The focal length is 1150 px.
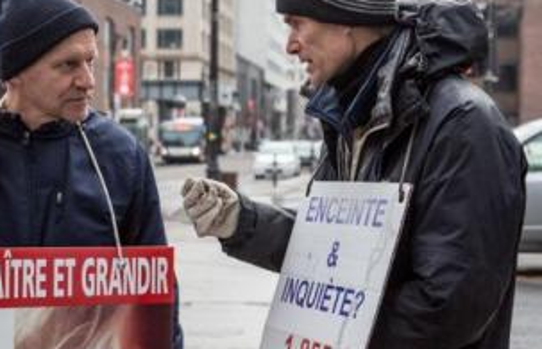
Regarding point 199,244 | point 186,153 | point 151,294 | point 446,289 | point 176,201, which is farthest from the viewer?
point 186,153

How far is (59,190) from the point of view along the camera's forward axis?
2.75 metres

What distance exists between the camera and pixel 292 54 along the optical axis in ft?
9.16

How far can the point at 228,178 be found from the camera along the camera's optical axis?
25.1 metres

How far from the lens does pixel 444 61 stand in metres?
2.49

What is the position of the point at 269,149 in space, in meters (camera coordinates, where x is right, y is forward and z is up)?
(-0.09, 48.48, 1.06)

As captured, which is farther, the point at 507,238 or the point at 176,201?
the point at 176,201

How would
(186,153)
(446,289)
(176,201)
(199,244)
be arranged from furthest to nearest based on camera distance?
(186,153)
(176,201)
(199,244)
(446,289)

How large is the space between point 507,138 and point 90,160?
40.0 inches

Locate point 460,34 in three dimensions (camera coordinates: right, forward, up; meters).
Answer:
(0.41, 2.52, 0.30)

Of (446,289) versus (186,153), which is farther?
(186,153)

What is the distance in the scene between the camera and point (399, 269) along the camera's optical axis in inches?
99.0

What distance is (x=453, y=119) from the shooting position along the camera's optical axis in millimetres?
2402

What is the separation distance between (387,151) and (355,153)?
0.46ft

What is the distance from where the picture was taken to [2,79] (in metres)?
2.75

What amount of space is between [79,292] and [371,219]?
0.71 meters

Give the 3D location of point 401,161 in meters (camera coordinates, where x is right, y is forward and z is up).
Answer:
(0.28, 2.50, 0.03)

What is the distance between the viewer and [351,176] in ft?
8.86

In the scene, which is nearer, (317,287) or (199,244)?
(317,287)

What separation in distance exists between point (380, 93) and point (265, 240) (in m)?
0.56

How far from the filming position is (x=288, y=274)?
2.78 metres

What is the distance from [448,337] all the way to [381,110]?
1.63 ft

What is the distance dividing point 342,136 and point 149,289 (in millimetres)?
589
